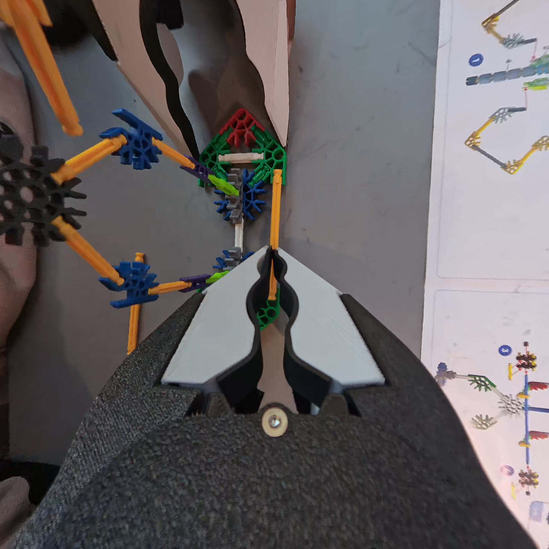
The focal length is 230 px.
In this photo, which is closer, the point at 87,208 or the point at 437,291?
the point at 437,291

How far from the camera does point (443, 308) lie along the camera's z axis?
145 millimetres

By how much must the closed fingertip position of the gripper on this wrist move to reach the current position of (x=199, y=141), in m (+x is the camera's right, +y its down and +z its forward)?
(-0.056, -0.084, 0.019)

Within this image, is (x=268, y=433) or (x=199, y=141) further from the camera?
(x=199, y=141)

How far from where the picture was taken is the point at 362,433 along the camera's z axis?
0.050 meters

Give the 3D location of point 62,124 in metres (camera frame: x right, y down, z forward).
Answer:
(-0.049, -0.035, 0.054)

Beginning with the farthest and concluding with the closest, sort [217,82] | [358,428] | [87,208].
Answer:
[87,208] → [217,82] → [358,428]

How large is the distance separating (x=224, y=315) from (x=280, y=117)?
4.91 inches

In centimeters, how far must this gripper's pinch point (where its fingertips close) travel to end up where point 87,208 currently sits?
17.2

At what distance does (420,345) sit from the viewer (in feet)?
0.492

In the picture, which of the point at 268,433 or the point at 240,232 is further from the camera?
the point at 240,232

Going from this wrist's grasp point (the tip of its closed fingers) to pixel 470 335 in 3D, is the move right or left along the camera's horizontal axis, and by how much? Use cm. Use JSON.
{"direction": "right", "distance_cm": 12.2}

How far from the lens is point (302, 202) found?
15.9 cm

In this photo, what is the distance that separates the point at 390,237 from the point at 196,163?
122 mm

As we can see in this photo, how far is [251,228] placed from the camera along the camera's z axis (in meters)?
0.168

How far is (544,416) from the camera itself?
0.453ft

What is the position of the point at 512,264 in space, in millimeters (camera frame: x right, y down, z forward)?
(140, -6, 135)

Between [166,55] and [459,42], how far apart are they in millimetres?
173

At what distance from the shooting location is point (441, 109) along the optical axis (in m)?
0.137

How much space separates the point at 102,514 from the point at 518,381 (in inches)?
8.07

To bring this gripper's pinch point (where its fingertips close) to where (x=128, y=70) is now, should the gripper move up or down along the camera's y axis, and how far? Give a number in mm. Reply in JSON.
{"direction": "up", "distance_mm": 95}

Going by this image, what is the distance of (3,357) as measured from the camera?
230 millimetres

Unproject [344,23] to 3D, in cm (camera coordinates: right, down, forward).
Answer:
(4.4, -15.8, 14.5)

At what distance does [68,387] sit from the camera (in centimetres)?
21.7

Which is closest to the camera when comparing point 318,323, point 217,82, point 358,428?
point 358,428

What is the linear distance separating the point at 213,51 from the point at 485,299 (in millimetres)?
246

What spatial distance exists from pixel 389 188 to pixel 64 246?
0.268 meters
